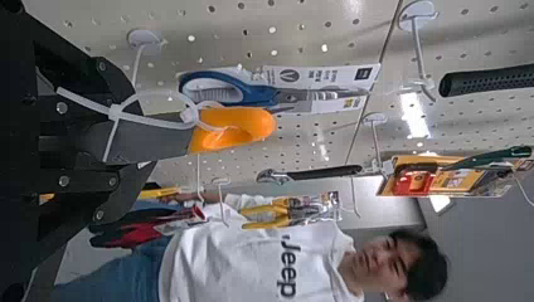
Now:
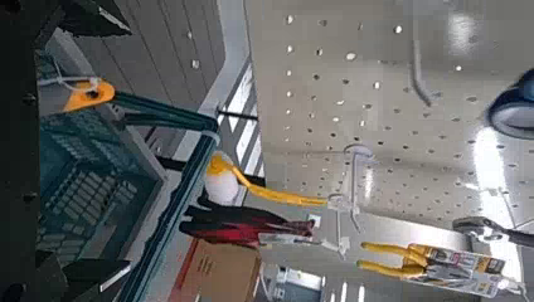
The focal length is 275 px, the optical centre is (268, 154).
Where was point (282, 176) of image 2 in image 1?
[167, 177]
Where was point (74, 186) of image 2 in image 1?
out of view
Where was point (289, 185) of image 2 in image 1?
[177, 182]
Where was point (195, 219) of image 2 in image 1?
[106, 232]
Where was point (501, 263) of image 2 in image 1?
[335, 194]
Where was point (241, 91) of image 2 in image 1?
hidden
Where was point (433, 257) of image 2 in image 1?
[292, 205]
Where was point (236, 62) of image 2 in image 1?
hidden
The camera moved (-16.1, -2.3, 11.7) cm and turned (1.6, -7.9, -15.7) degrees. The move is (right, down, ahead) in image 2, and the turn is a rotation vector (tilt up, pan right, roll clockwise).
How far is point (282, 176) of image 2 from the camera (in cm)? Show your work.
Match in image 1: (167, 177)
Lens distortion: small
With the camera's turn undone = (167, 177) rotated by (-1.6, 7.9, 15.7) degrees = (204, 161)
Shift in x = 204 - 282 = -78 px
Pixels from centre = 204 - 268 = -64 px
Depth = (focal length * move right - pixels from centre * move ahead) / shift = (275 * (-16.1) - (-64) * 11.7) / (-78) = (-4427.5 - (-748.8)) / (-78) = -3678.7 / (-78) = 47.2 cm
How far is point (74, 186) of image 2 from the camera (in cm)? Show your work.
Match in image 1: out of view, so can't triangulate
Depth by eye: about 37.1 cm
